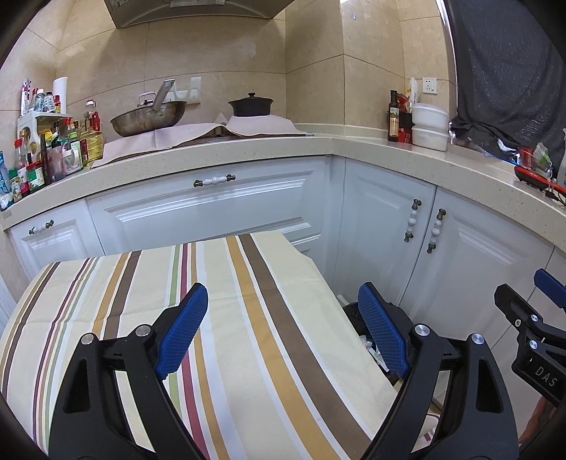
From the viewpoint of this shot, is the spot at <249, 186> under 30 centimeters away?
No.

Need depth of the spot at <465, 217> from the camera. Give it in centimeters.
36.9 centimeters.

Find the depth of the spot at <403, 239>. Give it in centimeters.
55.4 centimeters.

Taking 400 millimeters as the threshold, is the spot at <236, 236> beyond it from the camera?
Yes.

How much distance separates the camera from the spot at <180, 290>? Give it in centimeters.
35.4 centimeters.

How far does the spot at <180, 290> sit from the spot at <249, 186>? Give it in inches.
15.4 inches.

